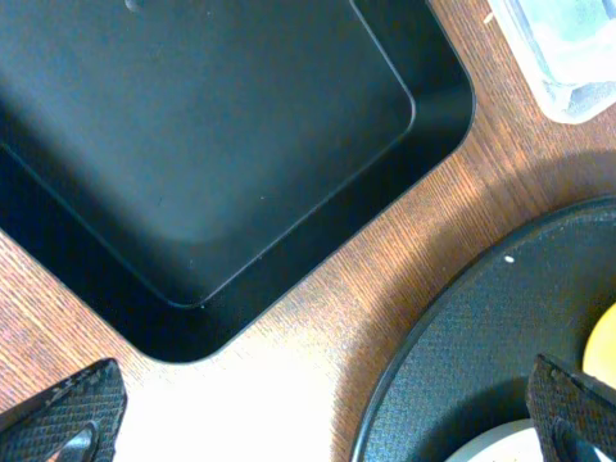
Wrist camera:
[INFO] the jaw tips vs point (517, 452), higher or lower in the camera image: higher
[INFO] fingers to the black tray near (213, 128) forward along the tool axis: 14 centimeters
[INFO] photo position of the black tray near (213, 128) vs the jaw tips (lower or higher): higher
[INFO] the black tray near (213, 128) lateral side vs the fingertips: left
